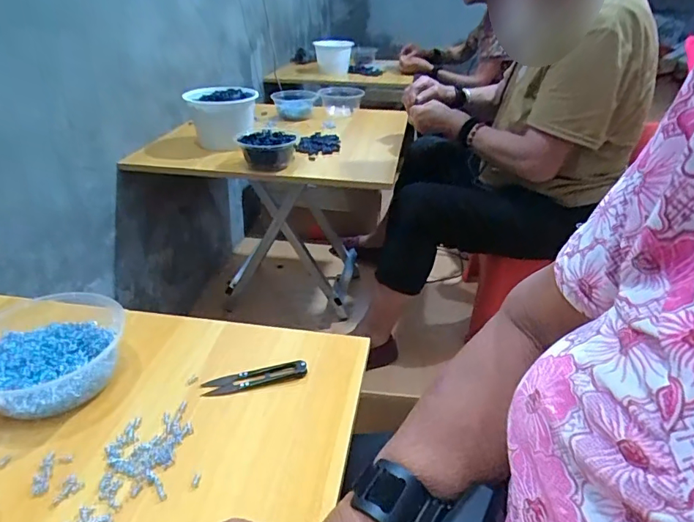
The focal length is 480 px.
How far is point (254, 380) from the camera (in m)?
0.472
